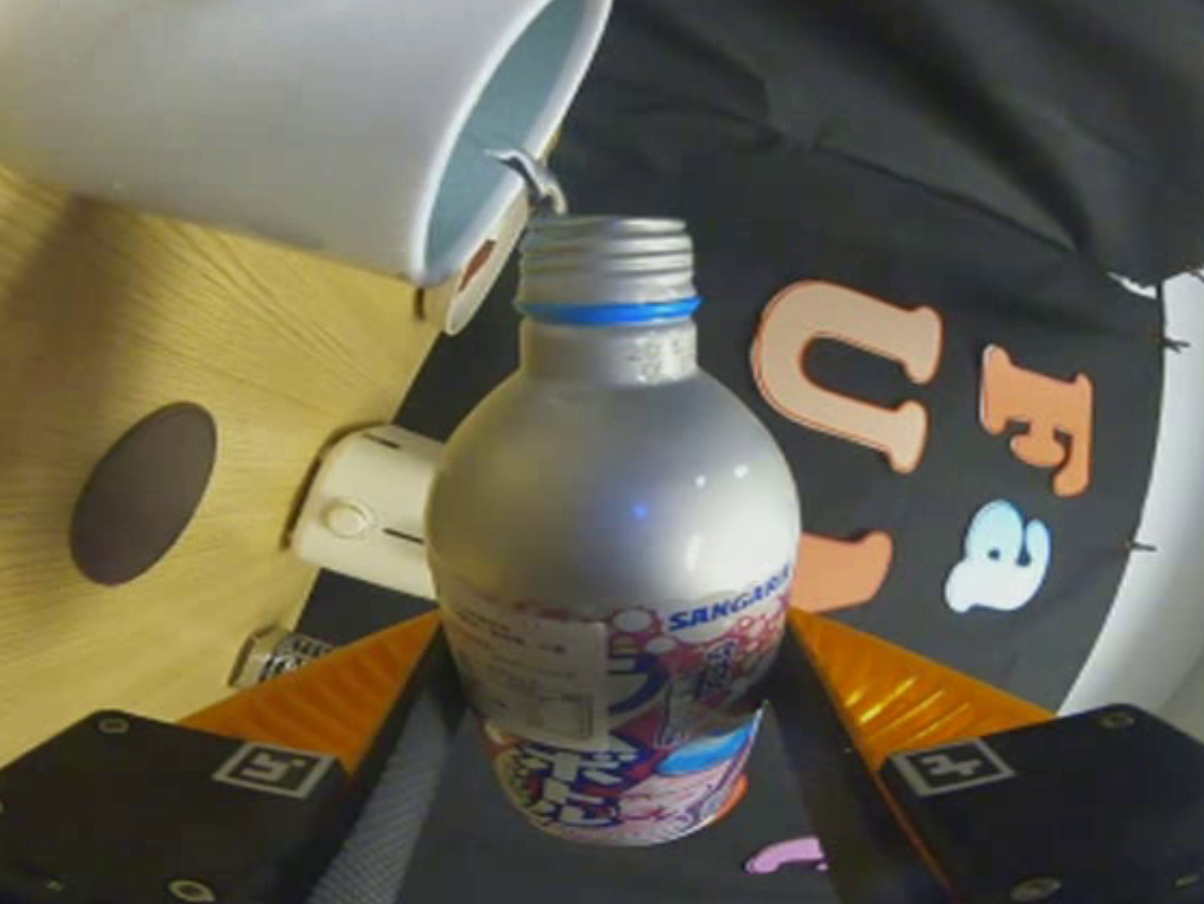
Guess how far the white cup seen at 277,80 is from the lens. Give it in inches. 3.1 inches.
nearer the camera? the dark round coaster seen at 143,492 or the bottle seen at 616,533 The bottle.
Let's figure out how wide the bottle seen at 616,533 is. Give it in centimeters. 5.8 centimeters.
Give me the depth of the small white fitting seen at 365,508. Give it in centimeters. 50.9 centimeters.
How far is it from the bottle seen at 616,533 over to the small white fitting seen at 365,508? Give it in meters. 0.464 meters.
